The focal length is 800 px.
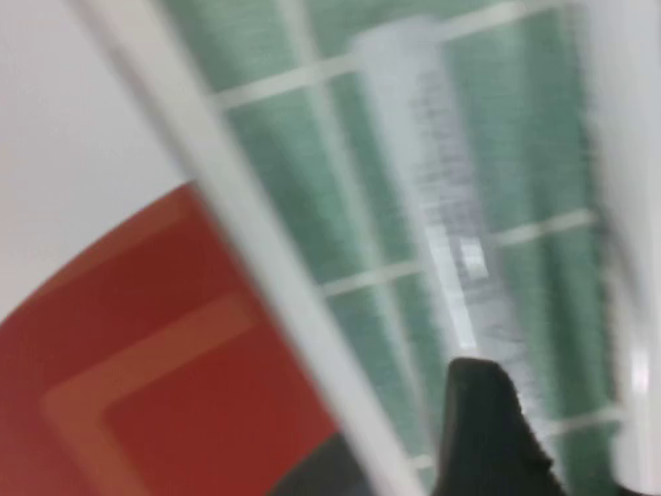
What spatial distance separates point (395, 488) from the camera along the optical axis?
15.6 cm

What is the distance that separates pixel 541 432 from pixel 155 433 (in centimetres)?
7.4

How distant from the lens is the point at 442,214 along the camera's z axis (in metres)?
0.149

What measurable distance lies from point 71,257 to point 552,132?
0.302 ft

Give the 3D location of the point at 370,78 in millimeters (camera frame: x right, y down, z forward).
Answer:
(7, -31, 147)

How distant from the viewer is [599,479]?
6.20 inches

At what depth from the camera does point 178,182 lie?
0.485 ft

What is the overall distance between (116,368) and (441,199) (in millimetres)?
69

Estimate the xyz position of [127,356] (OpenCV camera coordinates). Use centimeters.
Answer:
(-3.9, 2.1, 15.2)

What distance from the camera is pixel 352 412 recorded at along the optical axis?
0.154m

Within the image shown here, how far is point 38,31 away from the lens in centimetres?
14.5

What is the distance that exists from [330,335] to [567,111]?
6.0 cm

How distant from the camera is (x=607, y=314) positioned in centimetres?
15.3

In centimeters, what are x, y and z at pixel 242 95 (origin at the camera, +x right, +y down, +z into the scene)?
(-1.6, -2.8, 14.7)

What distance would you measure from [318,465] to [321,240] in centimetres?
4.4

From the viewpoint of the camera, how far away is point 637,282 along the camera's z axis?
0.475ft

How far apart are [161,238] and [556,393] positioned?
8.1cm

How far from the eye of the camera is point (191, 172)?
0.148 metres
